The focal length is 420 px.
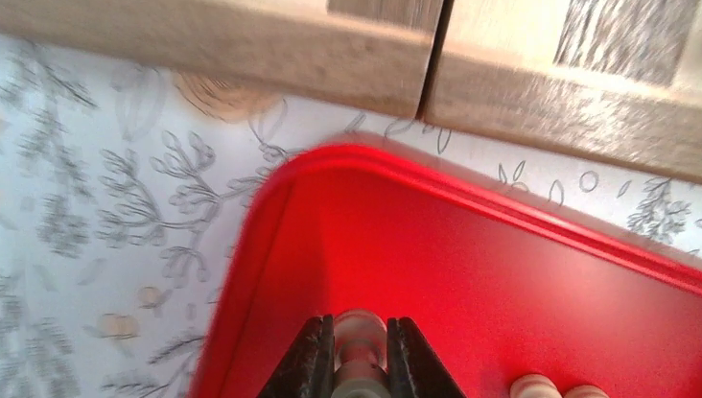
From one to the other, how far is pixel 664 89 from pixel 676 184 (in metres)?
0.045

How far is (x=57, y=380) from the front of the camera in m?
0.161

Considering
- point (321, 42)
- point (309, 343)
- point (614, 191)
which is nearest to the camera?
point (309, 343)

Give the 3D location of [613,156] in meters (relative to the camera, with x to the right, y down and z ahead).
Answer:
(0.068, -0.011, 0.106)

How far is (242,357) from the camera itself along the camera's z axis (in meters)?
0.150

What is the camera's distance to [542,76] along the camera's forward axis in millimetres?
102

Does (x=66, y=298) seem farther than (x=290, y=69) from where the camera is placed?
Yes

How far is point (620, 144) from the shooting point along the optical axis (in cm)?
10.5

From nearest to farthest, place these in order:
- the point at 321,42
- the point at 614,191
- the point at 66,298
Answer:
1. the point at 321,42
2. the point at 614,191
3. the point at 66,298

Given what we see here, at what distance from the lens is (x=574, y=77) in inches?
4.01

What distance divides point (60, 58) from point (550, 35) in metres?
0.149

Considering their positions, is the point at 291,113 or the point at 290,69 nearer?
the point at 290,69

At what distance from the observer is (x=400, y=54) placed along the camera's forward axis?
0.340 feet

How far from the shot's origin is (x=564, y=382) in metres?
0.144

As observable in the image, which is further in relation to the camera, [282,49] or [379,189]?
[379,189]

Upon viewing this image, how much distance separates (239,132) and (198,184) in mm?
23

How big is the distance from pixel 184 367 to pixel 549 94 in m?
0.153

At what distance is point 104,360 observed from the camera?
0.519ft

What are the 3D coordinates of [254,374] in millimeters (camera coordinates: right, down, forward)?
(-35, 63, 151)

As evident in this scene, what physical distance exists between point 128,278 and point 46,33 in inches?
3.30

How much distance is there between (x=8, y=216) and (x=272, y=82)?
117mm

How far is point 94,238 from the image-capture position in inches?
5.82

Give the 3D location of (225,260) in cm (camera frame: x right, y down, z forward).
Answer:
(-4.4, 2.1, 14.6)
